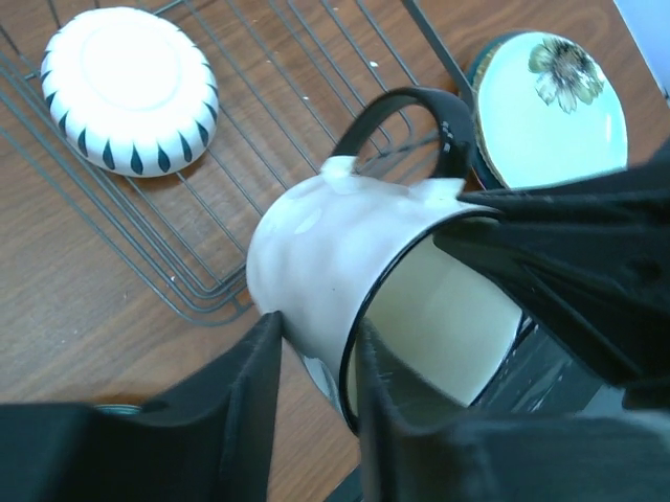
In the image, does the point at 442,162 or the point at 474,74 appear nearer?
the point at 442,162

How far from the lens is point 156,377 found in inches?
12.23

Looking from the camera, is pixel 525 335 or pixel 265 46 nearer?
pixel 265 46

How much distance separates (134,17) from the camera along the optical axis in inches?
10.20

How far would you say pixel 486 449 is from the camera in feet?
0.101

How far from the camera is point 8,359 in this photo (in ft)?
0.916

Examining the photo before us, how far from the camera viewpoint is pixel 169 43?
0.263 metres

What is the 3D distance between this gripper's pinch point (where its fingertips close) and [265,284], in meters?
0.028

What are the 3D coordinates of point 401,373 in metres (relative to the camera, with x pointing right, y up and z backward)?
(0.013, -0.026, -0.089)

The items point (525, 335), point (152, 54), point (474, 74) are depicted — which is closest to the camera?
point (152, 54)

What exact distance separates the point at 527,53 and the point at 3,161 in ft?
1.543

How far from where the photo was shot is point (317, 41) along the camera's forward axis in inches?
14.79

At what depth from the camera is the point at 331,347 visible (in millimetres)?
122

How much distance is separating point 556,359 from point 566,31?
0.394 m

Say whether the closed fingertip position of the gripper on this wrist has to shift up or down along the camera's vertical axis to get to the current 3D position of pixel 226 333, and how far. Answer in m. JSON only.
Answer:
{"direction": "down", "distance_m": 0.040}

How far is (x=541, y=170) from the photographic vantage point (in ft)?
1.377

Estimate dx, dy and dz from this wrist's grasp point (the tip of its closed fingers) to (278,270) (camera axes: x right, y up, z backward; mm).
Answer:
(-15, 18, -5)

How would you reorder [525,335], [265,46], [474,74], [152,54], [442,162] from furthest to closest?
[525,335], [474,74], [265,46], [152,54], [442,162]

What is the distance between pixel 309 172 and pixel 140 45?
0.521 feet

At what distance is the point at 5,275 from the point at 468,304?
0.309m

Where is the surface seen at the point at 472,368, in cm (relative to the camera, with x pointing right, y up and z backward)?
(5.2, -4.5, -16.0)

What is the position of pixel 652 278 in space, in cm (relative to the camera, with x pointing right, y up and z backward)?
(7.0, -0.5, -9.1)

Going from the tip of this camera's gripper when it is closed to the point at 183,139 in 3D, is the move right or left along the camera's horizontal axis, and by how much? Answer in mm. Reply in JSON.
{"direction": "left", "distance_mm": 98}

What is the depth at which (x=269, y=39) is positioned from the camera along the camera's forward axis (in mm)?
361

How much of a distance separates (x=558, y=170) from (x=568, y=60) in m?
0.121

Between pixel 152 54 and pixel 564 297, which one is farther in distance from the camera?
pixel 152 54

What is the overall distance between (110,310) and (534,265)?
0.295 m
